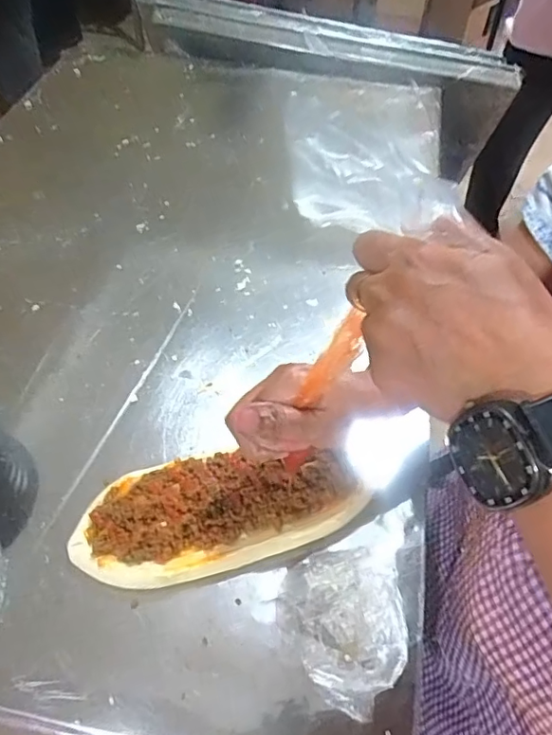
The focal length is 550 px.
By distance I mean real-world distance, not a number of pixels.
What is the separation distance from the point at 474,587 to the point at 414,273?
0.749ft

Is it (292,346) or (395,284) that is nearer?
(395,284)

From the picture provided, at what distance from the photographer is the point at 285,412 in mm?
344

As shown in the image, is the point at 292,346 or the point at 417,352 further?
the point at 292,346

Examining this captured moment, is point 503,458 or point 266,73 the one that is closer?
point 503,458

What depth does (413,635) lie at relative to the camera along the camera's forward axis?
0.37m

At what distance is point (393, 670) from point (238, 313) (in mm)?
349

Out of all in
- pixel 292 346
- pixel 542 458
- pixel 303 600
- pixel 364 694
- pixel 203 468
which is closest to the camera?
pixel 542 458

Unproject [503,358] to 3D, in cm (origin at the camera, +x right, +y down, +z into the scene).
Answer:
(9.2, -0.4, 22.2)

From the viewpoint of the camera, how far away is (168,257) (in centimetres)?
59.8

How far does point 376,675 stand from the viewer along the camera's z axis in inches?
13.34

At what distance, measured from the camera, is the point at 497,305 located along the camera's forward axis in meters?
0.23

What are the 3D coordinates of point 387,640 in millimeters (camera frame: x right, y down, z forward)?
(71, 175, 351)

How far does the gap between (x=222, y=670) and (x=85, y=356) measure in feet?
0.97

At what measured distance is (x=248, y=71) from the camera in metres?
0.86

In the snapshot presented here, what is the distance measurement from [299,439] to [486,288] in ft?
0.52

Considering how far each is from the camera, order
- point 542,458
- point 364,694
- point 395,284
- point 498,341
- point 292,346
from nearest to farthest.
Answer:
point 542,458
point 498,341
point 395,284
point 364,694
point 292,346

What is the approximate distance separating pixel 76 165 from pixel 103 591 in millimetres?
538

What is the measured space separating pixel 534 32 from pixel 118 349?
1.24 meters

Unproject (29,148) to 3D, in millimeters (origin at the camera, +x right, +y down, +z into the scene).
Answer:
(-315, -281, 703)

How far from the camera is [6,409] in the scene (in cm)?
47.2

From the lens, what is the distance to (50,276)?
58.0 centimetres

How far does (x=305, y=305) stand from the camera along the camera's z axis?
0.57 m
